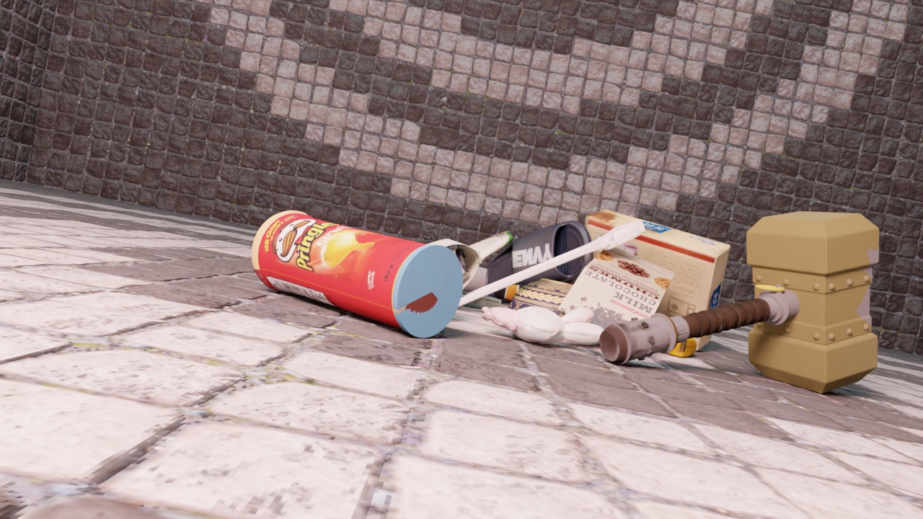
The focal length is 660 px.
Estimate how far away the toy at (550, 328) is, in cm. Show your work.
Edges: (495, 324), (601, 327)
Actual span across the line of sight ≈ 11.0 cm
Apparent span = √((601 − 495)² + (327 − 324)²) = 106 px
Distance = focal length × actual span ÷ apparent span = 660 × 11.0 ÷ 106 = 68.5 cm
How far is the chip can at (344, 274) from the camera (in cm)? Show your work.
Edges: (255, 233), (459, 302)
Actual span across the line of sight ≈ 20.5 cm
Apparent span = √((459 − 255)² + (302 − 233)²) = 215 px
Distance = focal length × actual span ÷ apparent span = 660 × 20.5 ÷ 215 = 62.9 cm
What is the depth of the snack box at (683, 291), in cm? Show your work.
Edges: (584, 221), (727, 261)
Actual span across the line of sight ≈ 22.3 cm
Apparent span = √((727 − 584)² + (261 − 221)²) = 148 px
Distance = focal length × actual span ÷ apparent span = 660 × 22.3 ÷ 148 = 99.4 cm
